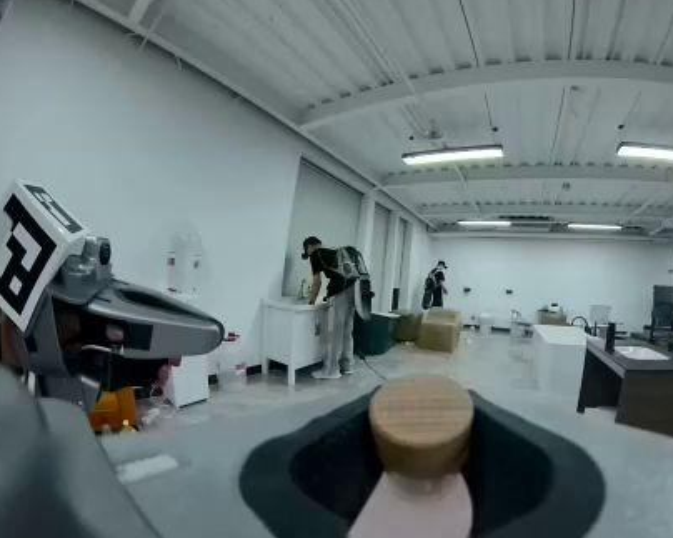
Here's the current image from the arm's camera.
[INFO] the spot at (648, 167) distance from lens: 1.52 m
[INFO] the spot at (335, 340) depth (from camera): 2.83 m
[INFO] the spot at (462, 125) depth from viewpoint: 2.42 m
